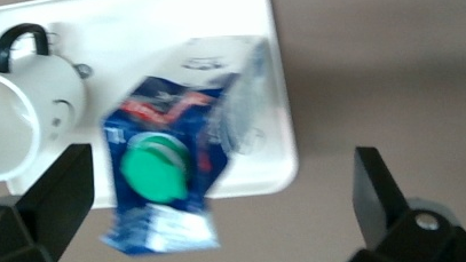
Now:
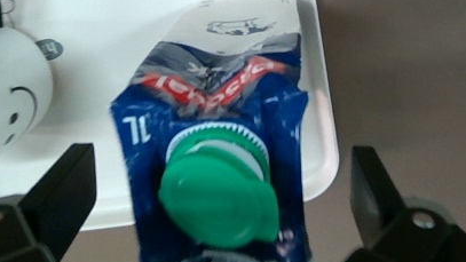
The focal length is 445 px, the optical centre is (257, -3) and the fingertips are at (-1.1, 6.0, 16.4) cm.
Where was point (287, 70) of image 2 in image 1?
[211, 102]
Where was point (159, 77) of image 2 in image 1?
[135, 104]
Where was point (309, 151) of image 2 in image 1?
[273, 153]
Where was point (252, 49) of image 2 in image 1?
[199, 85]
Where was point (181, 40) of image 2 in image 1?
[160, 74]
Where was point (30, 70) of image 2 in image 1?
[68, 87]
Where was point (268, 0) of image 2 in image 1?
[236, 40]
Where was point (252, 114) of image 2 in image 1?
[179, 129]
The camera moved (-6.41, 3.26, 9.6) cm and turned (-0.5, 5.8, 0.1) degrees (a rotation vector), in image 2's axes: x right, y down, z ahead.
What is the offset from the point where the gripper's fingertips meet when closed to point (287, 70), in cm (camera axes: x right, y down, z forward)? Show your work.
In image 1: (211, 102)
Lens distortion: small
Corrected for the turn = (211, 102) rotated by (0.5, -5.8, -0.1) degrees = (165, 100)
Parallax in x = 165 - 287 = -122 px
Pixels from centre = 165 - 257 = -92 px
Depth = (focal length · move right - pixels from centre · move ahead) / parallax = (445 · (-6.41) - (-92) · 9.6) / (-122) = (-2852.45 - (-883.2)) / (-122) = -1969.25 / (-122) = 16.1 cm
Right of the camera = (x - centre x) · depth / focal length = (287 - 257) · 16.1 / 445 = 1.1 cm
Down from the camera = (y - centre y) · depth / focal length = (70 - (-3)) · 16.1 / 445 = 2.6 cm
From the fingertips = (right, down, depth) - fingertips = (1.1, 2.6, 16.1) - (-1.1, 6.0, 16.4) = (2.2, -3.4, -0.3) cm
Between the fingers? no
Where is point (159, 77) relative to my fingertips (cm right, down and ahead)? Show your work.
In image 1: (135, 104)
Lens distortion: small
Corrected for the turn = (135, 104) rotated by (0.5, -5.8, -0.1) degrees = (86, 104)
Parallax in x = 86 - 159 = -73 px
Pixels from centre = 86 - 257 = -171 px
Depth = (focal length · move right - pixels from centre · move ahead) / parallax = (445 · (-6.41) - (-171) · 9.6) / (-73) = (-2852.45 - (-1641.6)) / (-73) = -1210.85 / (-73) = 16.6 cm
Right of the camera = (x - centre x) · depth / focal length = (159 - 257) · 16.6 / 445 = -3.7 cm
Down from the camera = (y - centre y) · depth / focal length = (77 - (-3)) · 16.6 / 445 = 3.0 cm
From the fingertips = (right, down, depth) - fingertips = (-3.7, 3.0, 16.6) - (-1.1, 6.0, 16.4) = (-2.6, -3.0, 0.2) cm
Between the fingers? no
